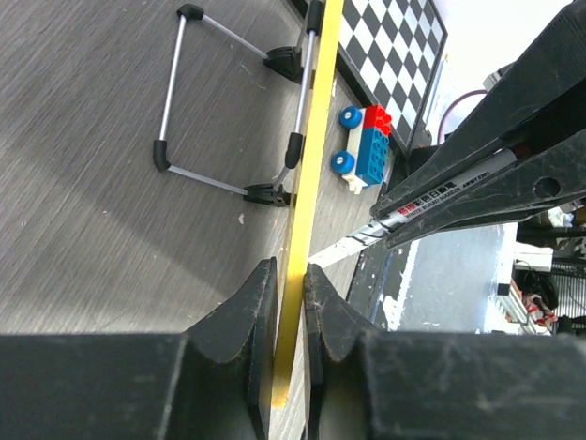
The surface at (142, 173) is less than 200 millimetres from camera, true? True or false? false
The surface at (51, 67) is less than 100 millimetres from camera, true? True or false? false
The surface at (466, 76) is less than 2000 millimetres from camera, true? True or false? true
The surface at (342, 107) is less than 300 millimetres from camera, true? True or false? false
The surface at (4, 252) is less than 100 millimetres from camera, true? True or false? false
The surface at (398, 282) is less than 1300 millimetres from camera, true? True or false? true
